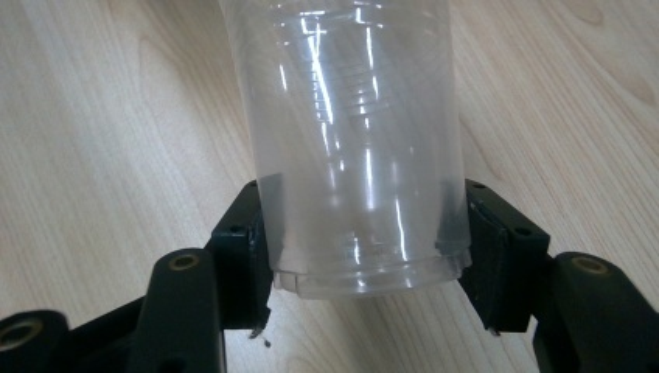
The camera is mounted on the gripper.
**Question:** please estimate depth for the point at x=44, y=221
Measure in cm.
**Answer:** 16 centimeters.

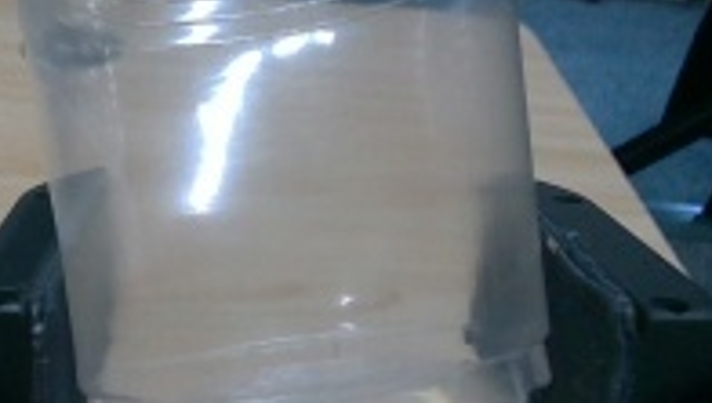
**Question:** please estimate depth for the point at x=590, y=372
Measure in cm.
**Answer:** 8 centimeters.

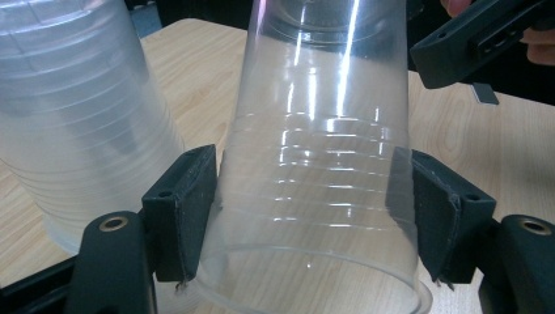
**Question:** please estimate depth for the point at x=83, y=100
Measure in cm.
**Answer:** 8 centimeters.

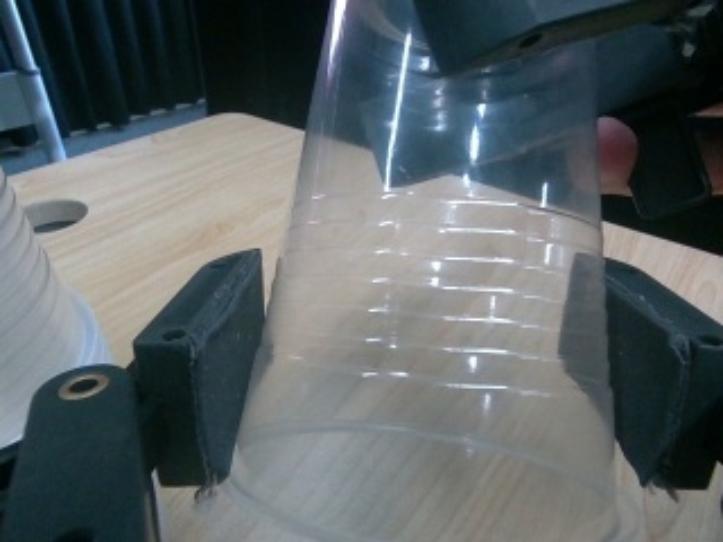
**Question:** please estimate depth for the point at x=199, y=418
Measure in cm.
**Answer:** 7 centimeters.

